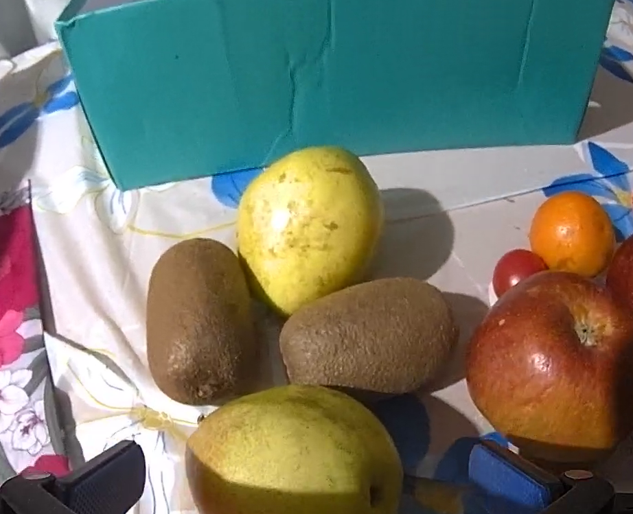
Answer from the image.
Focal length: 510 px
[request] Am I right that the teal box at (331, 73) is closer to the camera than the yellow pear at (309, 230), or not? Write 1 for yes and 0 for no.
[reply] 0
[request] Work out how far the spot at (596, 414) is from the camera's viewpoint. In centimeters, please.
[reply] 13.7 centimeters
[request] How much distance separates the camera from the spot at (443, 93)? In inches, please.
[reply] 10.4 inches
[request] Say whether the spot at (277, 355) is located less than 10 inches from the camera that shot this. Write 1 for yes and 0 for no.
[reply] 1
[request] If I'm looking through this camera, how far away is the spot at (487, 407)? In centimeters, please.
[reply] 16.0 centimeters
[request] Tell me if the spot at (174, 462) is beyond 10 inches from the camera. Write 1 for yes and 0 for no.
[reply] 0
